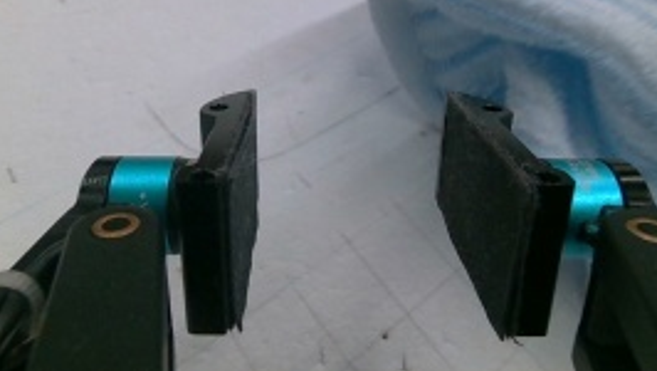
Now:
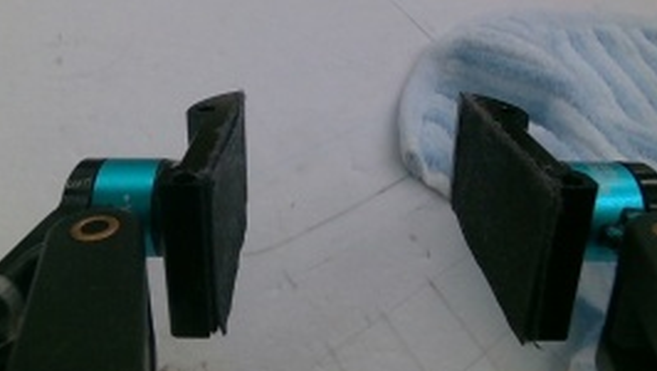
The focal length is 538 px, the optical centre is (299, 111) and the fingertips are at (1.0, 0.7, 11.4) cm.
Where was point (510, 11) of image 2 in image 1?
out of view
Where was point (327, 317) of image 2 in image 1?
[342, 211]
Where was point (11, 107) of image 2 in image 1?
[21, 46]
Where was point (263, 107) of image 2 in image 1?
[264, 25]
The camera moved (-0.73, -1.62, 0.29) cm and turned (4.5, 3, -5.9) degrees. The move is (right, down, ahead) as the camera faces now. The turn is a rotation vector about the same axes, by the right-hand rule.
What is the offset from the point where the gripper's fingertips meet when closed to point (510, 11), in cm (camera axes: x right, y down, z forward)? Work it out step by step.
Same point in image 1: out of view, so can't triangulate
Estimated depth: about 27.4 cm
Right of the camera = (x - centre x) * depth / focal length = (510 - 299) * 27.4 / 538 = 10.7 cm
Down from the camera = (y - centre y) * depth / focal length = (11 - 111) * 27.4 / 538 = -5.1 cm
From the fingertips = (right, down, depth) - fingertips = (10.7, -5.1, 27.4) - (1.0, 0.7, 11.4) = (9.7, -5.8, 16.0) cm
Between the fingers? no
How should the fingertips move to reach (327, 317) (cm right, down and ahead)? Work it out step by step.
Same point in image 1: (342, 211)
Lens distortion: small
Without the rotation = (342, 211) rotated by (-4.5, -3, 5.9) degrees = (301, 258)
Shift in y = 258 - 317 = -59 px
Pixels from centre = 258 - 111 = 147 px
Depth = (focal length * move down - pixels from centre * move ahead) / shift = (538 * (-1.62) - 147 * 0.29) / (-59) = (-871.56 - 42.63) / (-59) = -914.19 / (-59) = 15.5 cm
Right of the camera = (x - centre x) * depth / focal length = (327 - 299) * 15.5 / 538 = 0.8 cm
Down from the camera = (y - centre y) * depth / focal length = (317 - 111) * 15.5 / 538 = 5.9 cm
From the fingertips = (right, down, depth) - fingertips = (0.8, 5.9, 15.5) - (1.0, 0.7, 11.4) = (-0.2, 5.2, 4.1) cm
Between the fingers? no
